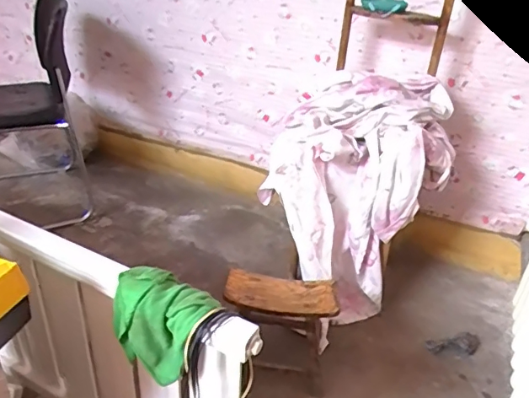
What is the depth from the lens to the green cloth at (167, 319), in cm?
73.6
